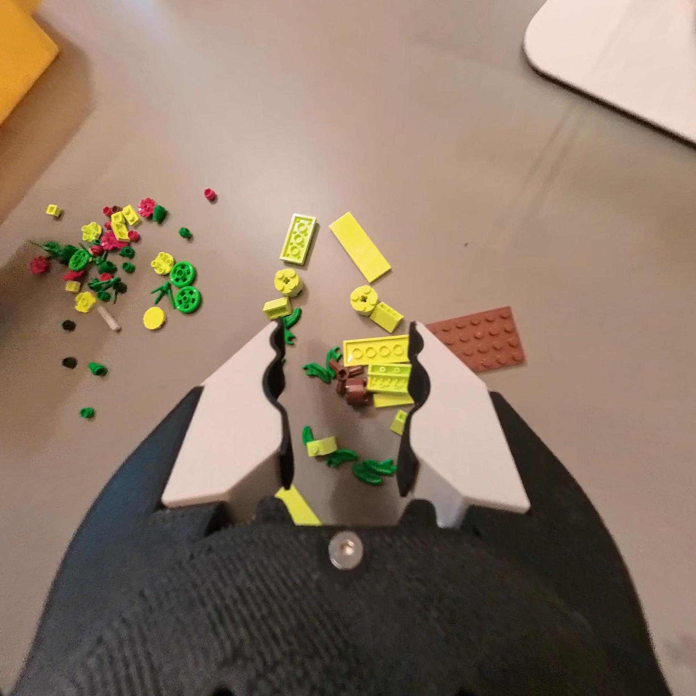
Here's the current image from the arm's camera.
When the spot at (236, 25) and the brown studded plate at (478, 340) are compared by camera distance, the farther is the spot at (236, 25).
The distance between the lens and the spot at (7, 416) is 22.0 cm.
From the brown studded plate at (478, 340) to the spot at (388, 132) it is 15.1 cm.
